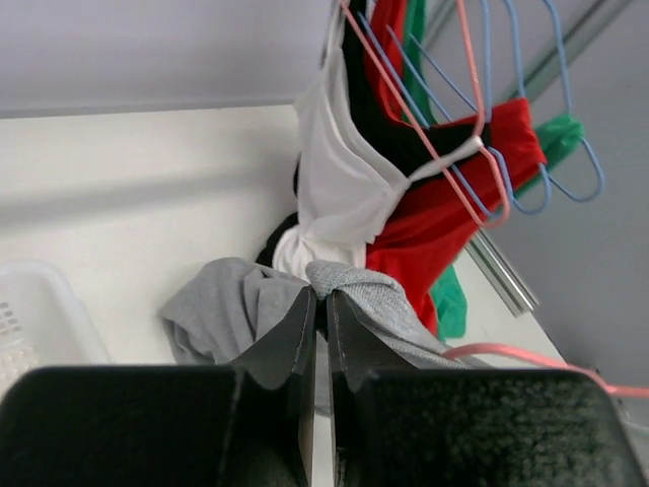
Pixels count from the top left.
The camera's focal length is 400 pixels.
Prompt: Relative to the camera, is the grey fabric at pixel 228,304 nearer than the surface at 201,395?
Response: No.

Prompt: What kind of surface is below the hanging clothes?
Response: A plain white tabletop

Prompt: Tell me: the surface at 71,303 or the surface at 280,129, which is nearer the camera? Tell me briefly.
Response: Looks like the surface at 71,303.

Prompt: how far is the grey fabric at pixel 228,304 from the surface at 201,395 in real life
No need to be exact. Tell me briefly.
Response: Just about 44 centimeters.

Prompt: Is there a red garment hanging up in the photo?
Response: Yes, a red garment is hanging up.

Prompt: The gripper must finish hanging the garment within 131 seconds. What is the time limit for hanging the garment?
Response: The time limit is 131 seconds.

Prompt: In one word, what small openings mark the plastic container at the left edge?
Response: Holes

